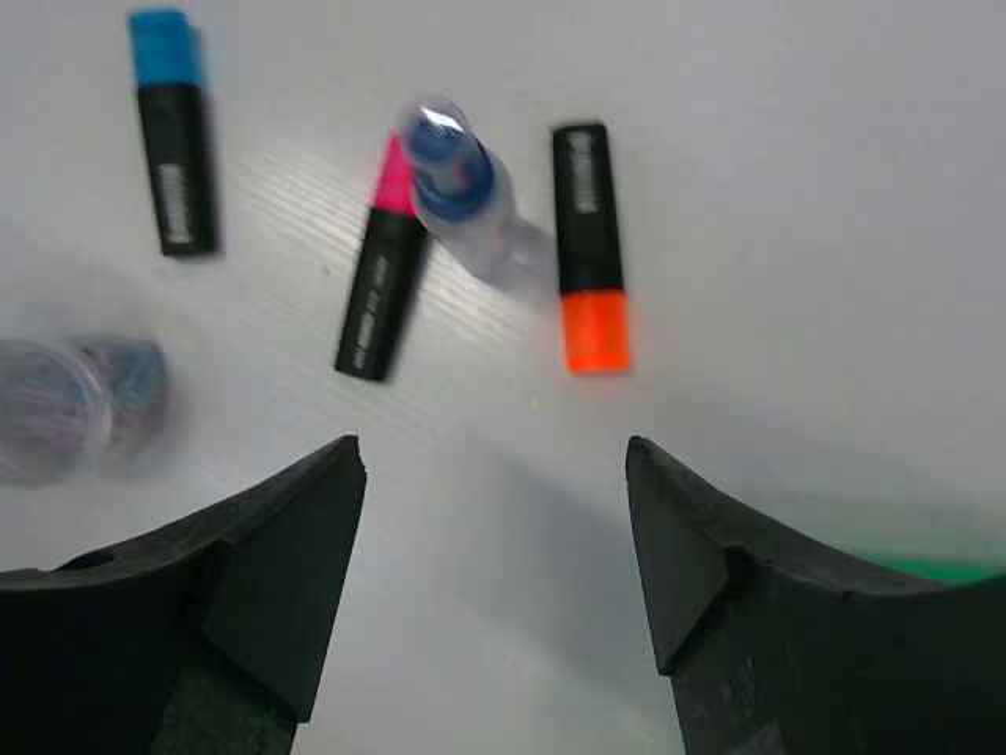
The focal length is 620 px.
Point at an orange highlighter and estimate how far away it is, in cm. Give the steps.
Position in the image: (591, 283)
Edges: (576, 124), (600, 371)
Apparent size = √((600 - 576)² + (371 - 124)²) = 248 px
Real size ≈ 10.4 cm
Depth = focal length × real size / apparent size = 620 × 10.4 / 248 = 26.0 cm
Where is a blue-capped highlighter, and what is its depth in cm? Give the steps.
Position in the image: (165, 47)
Edges: (143, 135), (204, 129)
Apparent size = √((204 - 143)² + (135 - 129)²) = 61 px
Real size ≈ 2.6 cm
Depth = focal length × real size / apparent size = 620 × 2.6 / 61 = 26.4 cm
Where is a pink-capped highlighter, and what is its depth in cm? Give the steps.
Position in the image: (393, 244)
Edges: (361, 252), (420, 267)
Apparent size = √((420 - 361)² + (267 - 252)²) = 61 px
Real size ≈ 2.6 cm
Depth = focal length × real size / apparent size = 620 × 2.6 / 61 = 26.4 cm
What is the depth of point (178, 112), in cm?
26.2
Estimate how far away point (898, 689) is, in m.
0.048
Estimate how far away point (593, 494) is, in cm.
27.2
